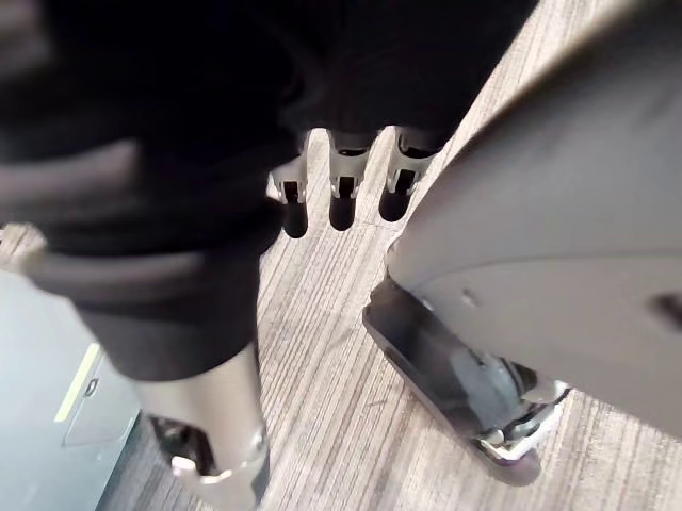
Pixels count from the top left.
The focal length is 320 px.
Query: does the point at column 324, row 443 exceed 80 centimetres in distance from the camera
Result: No
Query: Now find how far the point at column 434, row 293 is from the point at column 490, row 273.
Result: The point at column 490, row 273 and the point at column 434, row 293 are 3.1 centimetres apart.
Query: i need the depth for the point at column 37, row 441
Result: The point at column 37, row 441 sits 33.1 centimetres from the camera.
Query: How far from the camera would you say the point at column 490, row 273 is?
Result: The point at column 490, row 273 has a depth from the camera of 9.0 centimetres.
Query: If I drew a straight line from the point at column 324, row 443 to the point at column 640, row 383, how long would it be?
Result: Measured in 3D, the distance from the point at column 324, row 443 to the point at column 640, row 383 is 39.3 centimetres.
